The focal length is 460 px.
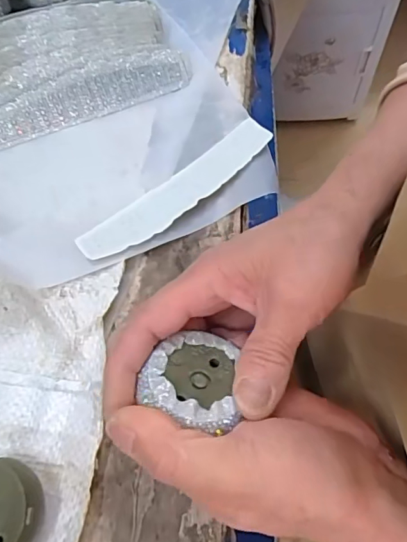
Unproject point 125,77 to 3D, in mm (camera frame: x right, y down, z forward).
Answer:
(-61, -155, 354)

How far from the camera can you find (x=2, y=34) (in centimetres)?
35.4

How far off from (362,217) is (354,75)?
95.4 centimetres

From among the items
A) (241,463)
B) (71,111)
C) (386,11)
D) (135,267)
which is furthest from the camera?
(386,11)

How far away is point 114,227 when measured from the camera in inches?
12.31

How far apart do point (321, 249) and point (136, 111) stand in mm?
223

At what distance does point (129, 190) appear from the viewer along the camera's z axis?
1.093 ft

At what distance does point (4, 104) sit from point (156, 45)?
12.6cm

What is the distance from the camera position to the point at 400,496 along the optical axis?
0.189 m

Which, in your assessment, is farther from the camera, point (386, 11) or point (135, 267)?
point (386, 11)

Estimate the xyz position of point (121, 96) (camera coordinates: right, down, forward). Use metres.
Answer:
(-0.065, -0.140, 0.357)

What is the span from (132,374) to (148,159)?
0.187 meters

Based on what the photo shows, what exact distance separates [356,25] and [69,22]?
73.2 centimetres

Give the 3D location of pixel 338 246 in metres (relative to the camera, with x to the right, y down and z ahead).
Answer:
(0.061, -0.012, 0.204)

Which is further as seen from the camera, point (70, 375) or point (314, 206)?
point (70, 375)

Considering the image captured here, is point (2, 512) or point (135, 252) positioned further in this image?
point (135, 252)

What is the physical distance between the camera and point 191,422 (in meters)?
0.193

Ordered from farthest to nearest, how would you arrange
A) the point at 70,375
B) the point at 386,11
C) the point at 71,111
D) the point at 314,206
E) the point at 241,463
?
the point at 386,11 → the point at 71,111 → the point at 70,375 → the point at 314,206 → the point at 241,463

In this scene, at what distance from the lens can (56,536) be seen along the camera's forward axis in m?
0.251

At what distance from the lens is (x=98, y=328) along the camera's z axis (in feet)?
0.920

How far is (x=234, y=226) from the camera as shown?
32.0 cm

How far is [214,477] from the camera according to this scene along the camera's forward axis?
17.3 cm

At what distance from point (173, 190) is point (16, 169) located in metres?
0.119
